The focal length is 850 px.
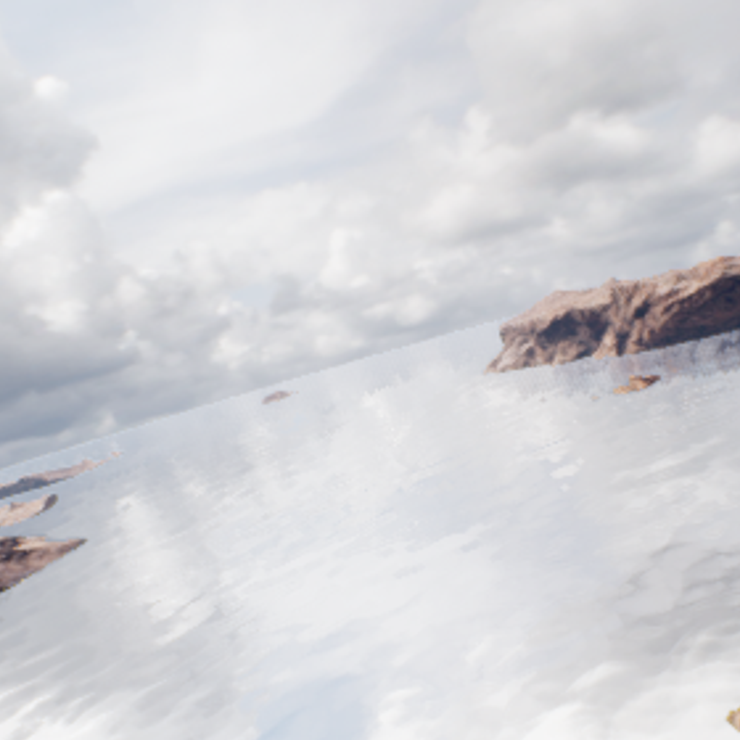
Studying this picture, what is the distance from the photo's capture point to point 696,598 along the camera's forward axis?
185 feet

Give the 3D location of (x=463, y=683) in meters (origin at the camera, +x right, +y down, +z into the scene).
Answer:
(6.45, 21.14, 54.45)

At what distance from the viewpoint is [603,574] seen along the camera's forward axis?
65.6 metres

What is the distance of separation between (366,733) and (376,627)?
58.3 ft

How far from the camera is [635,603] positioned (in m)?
58.5

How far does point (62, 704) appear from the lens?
244 feet

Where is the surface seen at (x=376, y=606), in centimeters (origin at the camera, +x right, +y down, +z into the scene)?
(84, 2159, 7448)

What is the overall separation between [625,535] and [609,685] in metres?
26.8

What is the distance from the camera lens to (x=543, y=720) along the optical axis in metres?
46.8

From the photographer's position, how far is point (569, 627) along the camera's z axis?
5795cm

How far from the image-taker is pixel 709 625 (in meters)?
51.9

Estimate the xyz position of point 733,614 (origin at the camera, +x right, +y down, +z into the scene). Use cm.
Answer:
(2384, 1604, 5234)

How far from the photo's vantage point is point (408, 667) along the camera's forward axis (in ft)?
196

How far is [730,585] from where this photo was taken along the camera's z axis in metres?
56.7
